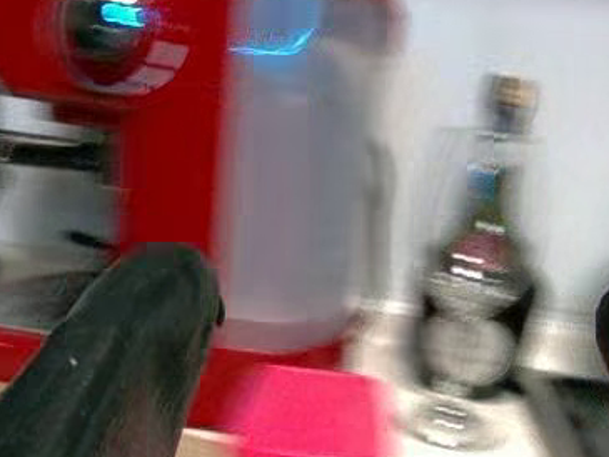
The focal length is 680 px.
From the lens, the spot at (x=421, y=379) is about 50 centimeters away.
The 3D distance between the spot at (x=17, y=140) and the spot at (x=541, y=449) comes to 40 centimeters.
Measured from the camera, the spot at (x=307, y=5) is 36 centimeters away.
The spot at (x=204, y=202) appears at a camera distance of 38 centimeters.
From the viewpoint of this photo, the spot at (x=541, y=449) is 41 centimeters away.
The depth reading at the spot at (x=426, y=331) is 48 centimeters.
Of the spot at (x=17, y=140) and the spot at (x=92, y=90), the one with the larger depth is the spot at (x=17, y=140).
